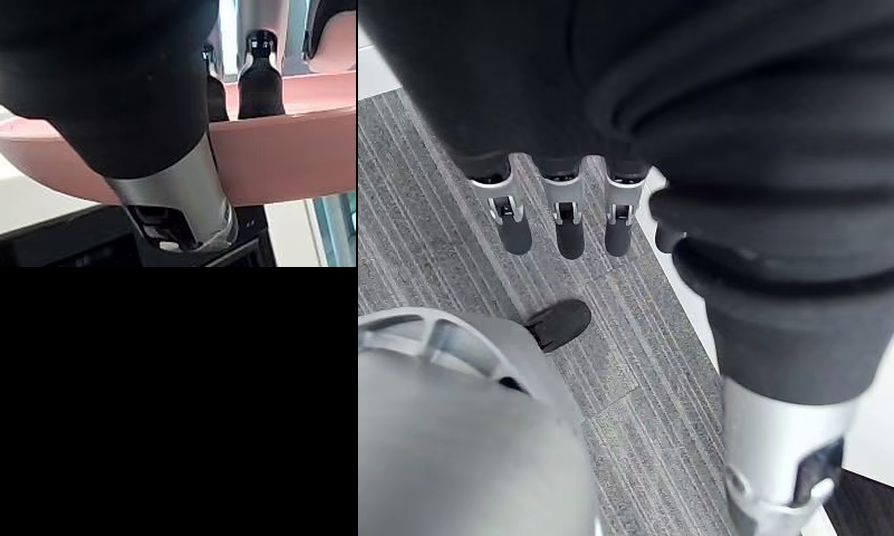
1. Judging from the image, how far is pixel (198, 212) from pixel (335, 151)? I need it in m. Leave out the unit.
0.033
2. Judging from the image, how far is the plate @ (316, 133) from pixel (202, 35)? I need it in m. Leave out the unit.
0.035
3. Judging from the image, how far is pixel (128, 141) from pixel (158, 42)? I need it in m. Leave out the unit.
0.019
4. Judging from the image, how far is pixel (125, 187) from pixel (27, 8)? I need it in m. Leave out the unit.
0.039
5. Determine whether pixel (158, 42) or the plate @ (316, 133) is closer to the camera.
pixel (158, 42)
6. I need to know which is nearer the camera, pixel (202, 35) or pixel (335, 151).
pixel (202, 35)
